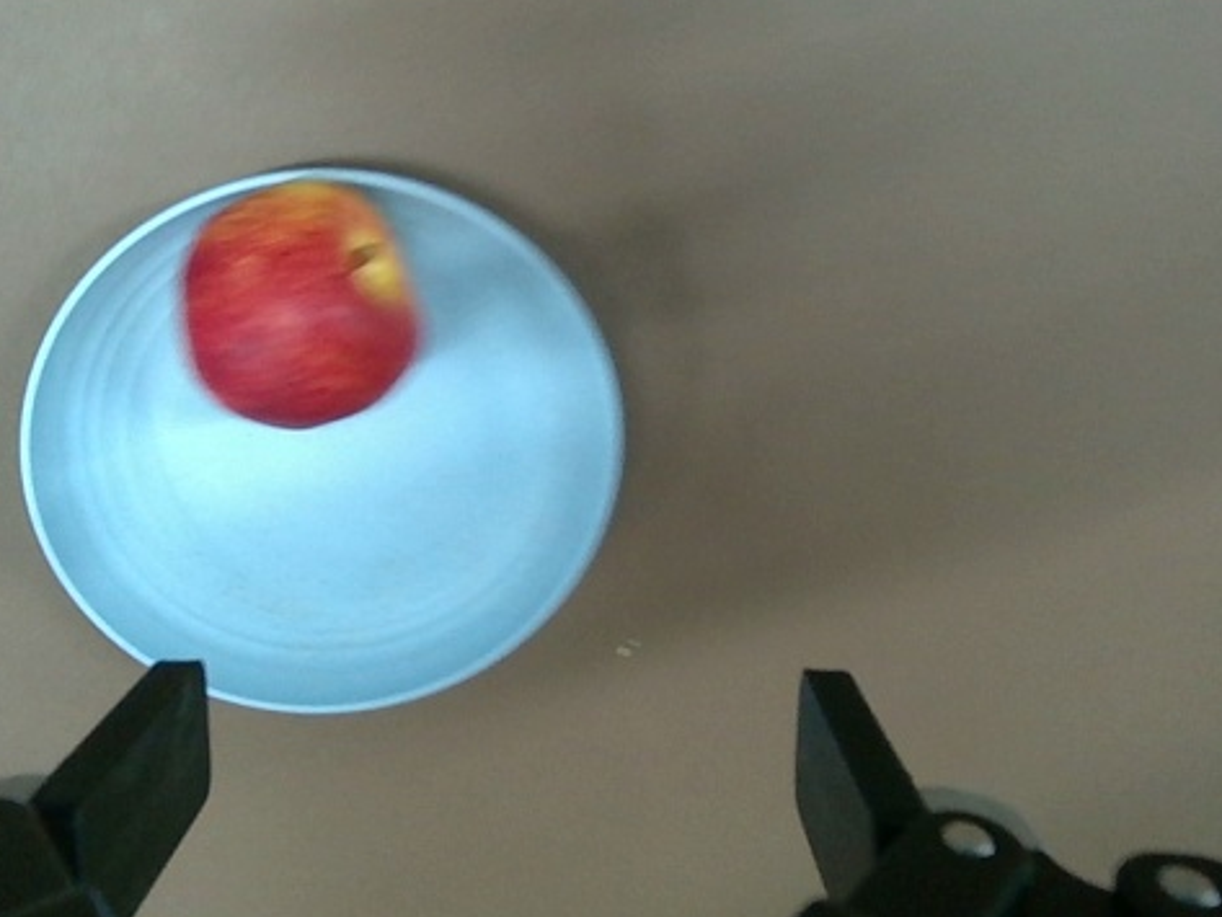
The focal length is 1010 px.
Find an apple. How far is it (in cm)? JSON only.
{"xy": [298, 300], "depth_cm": 28.2}
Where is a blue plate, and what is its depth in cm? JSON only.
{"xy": [350, 564], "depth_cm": 36.9}
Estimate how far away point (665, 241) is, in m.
0.363
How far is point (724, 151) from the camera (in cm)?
35.7
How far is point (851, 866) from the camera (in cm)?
12.1
